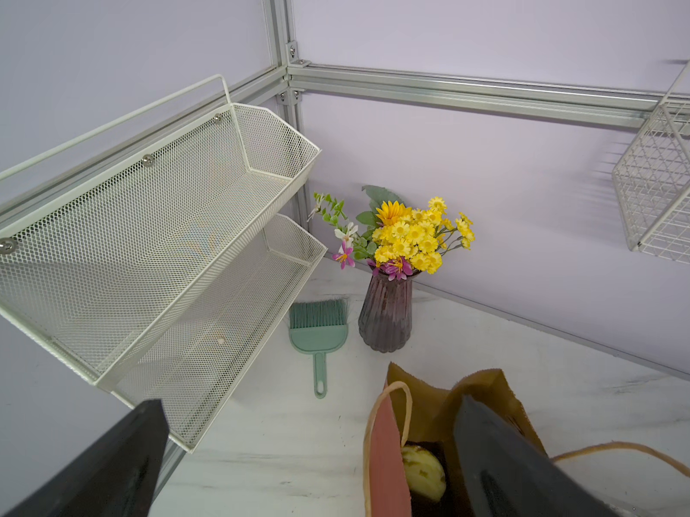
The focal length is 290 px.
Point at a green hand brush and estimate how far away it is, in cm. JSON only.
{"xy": [318, 329], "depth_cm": 60.4}
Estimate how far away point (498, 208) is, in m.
0.499
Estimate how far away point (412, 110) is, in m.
0.471
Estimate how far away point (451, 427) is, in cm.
34.1
